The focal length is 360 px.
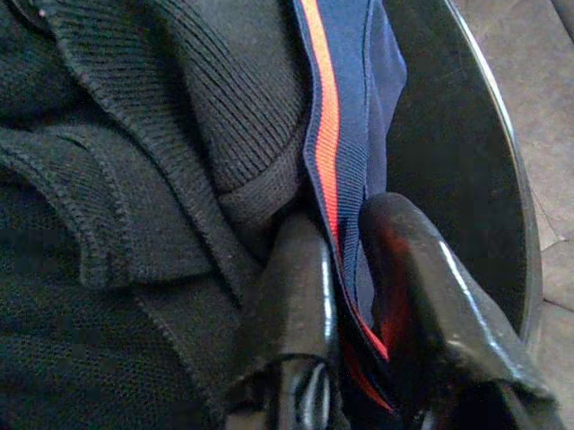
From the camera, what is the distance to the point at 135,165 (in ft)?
0.236

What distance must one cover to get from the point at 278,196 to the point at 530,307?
13.3 cm

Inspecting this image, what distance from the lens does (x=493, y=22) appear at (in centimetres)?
69.9

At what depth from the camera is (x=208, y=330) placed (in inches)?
3.07

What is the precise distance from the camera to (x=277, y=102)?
8.3 cm

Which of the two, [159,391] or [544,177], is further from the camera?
[544,177]

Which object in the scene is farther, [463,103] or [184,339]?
[463,103]

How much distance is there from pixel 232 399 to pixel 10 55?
0.073m

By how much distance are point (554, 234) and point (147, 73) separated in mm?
871

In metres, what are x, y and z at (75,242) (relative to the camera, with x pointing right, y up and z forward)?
(-0.040, -0.006, 0.069)

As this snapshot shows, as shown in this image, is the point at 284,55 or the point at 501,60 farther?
the point at 501,60

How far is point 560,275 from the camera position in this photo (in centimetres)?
74.2

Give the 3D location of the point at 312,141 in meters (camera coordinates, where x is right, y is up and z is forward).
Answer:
(0.006, 0.017, 0.087)

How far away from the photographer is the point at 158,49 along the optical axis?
0.072 metres

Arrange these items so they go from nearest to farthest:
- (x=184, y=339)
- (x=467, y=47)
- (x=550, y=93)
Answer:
(x=184, y=339) < (x=467, y=47) < (x=550, y=93)

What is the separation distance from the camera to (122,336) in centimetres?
7.6

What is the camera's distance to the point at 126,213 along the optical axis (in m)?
0.067

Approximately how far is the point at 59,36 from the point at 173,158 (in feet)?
0.095

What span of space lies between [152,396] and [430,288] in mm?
59

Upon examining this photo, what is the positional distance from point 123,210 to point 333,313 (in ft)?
0.139

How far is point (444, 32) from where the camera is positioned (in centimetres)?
21.5

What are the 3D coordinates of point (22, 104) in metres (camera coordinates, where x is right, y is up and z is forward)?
(-0.050, 0.021, 0.068)

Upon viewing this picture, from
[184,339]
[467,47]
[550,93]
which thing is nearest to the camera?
[184,339]
